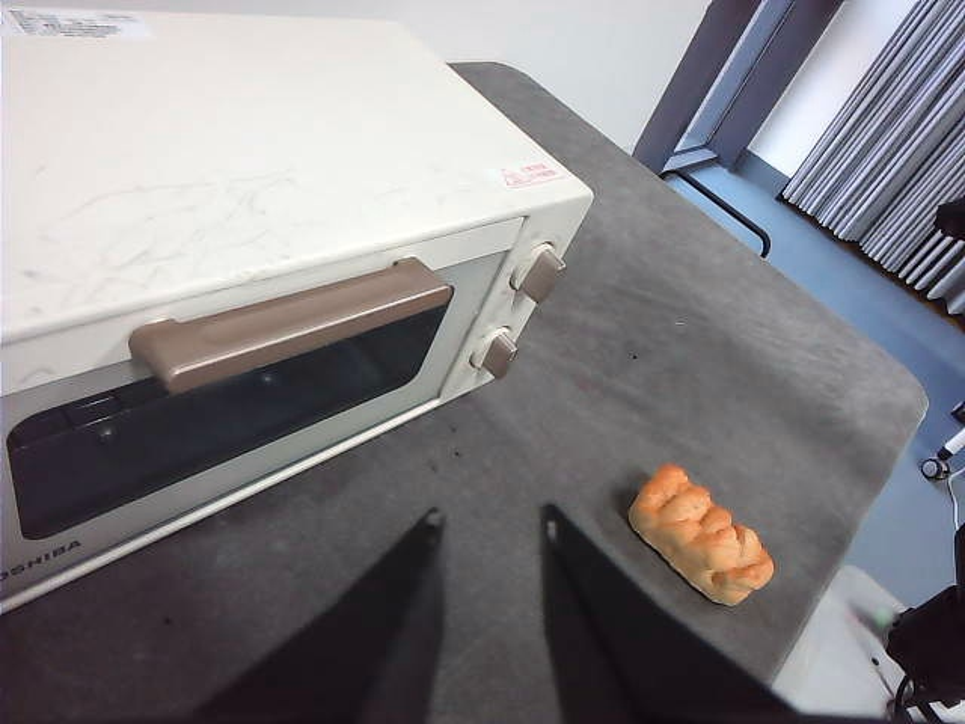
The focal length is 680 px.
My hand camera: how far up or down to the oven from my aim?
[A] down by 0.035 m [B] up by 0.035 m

B

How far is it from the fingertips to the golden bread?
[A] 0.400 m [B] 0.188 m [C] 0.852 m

A

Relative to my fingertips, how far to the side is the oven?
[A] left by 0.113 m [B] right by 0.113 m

A

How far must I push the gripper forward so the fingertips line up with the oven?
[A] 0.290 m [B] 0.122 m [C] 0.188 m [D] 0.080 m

C

